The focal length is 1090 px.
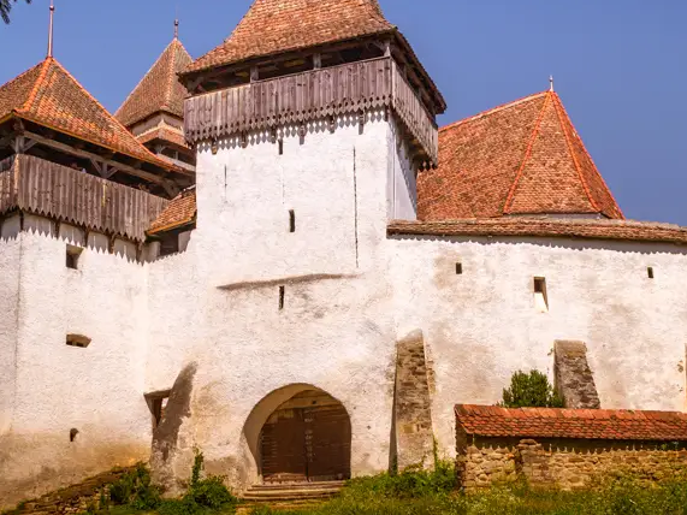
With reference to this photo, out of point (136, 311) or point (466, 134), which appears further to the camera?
point (466, 134)

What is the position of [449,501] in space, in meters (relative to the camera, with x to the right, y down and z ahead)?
(1.41, 3.24, 14.74)

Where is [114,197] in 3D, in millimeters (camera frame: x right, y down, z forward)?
(-5078, -1327, 24238)

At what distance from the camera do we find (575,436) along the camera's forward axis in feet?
49.9

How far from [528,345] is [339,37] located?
7387 millimetres

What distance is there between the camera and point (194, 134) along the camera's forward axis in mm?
23913

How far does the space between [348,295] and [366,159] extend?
9.43ft

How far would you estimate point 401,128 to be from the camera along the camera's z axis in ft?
75.9

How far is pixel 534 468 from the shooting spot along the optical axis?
49.1ft

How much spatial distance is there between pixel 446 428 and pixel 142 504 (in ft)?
19.6

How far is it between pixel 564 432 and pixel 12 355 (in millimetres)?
11898

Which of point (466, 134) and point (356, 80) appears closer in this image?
point (356, 80)

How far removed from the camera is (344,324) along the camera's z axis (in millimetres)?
21314

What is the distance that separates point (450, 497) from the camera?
15173 millimetres

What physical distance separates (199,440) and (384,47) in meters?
8.81

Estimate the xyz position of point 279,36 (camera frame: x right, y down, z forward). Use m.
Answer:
(-1.40, -4.86, 23.88)

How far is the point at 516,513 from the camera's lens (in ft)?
42.2

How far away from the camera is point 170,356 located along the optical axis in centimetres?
2347

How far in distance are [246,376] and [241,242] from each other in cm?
284

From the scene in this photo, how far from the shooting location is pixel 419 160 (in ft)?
82.1

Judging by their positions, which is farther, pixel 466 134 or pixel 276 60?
pixel 466 134
